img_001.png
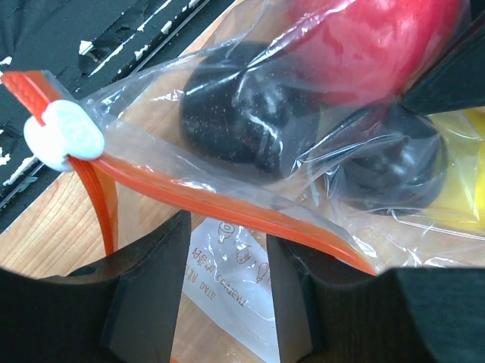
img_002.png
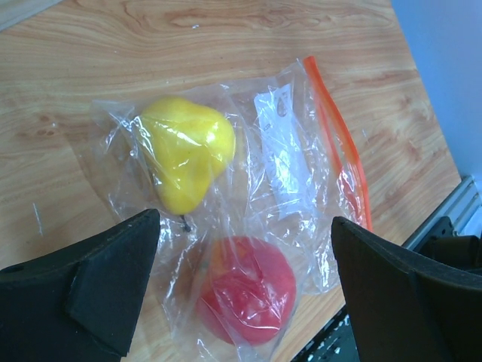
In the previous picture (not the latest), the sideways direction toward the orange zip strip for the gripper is left.
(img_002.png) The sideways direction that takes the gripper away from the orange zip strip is left.
